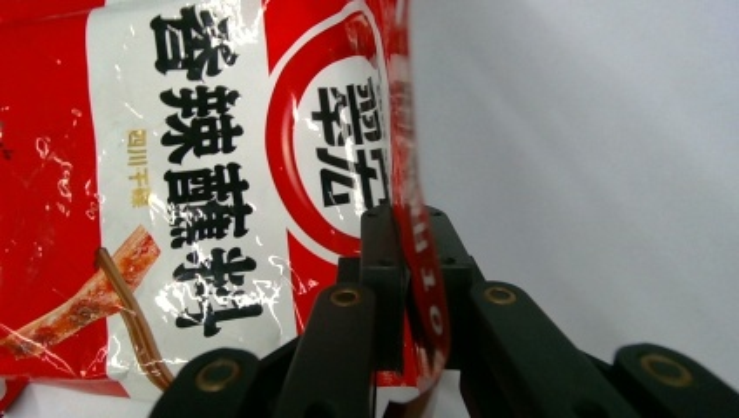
lens-to-spot at (x=677, y=103) distance: 0.115 metres
lens-to-spot at (x=624, y=108) distance: 0.117 metres
lens-to-spot at (x=654, y=89) distance: 0.117 metres
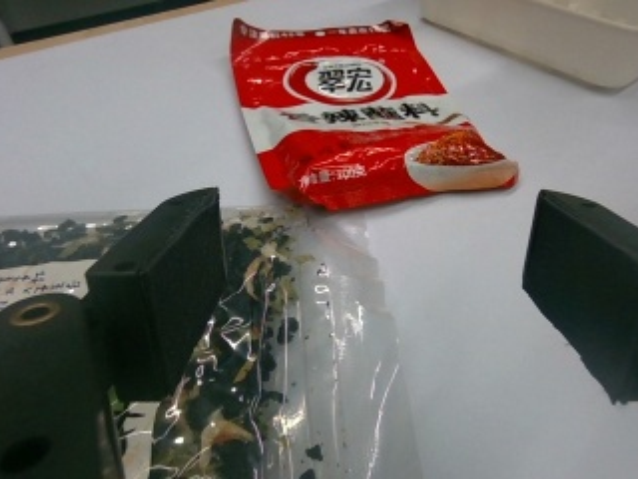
lens-to-spot at (x=54, y=76) distance: 0.339 metres
lens-to-spot at (x=130, y=108) distance: 0.307 metres
lens-to-spot at (x=50, y=18) distance: 1.454 metres
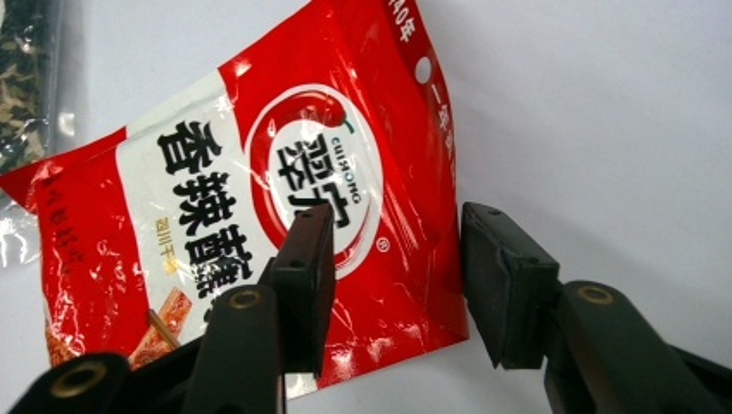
lens-to-spot at (x=677, y=38) distance: 0.134 metres
lens-to-spot at (x=682, y=264) distance: 0.118 metres
lens-to-spot at (x=75, y=232) distance: 0.168 metres
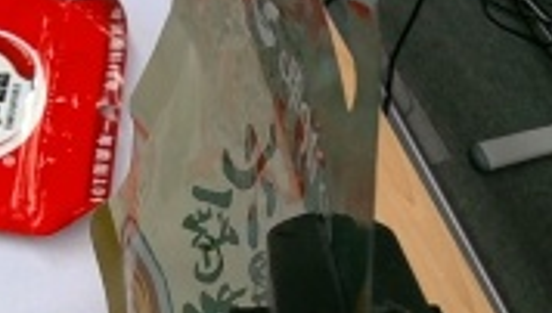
lens-to-spot at (x=51, y=302) distance: 0.331 metres
lens-to-spot at (x=479, y=20) distance: 1.778 metres
lens-to-spot at (x=330, y=268) distance: 0.088 metres
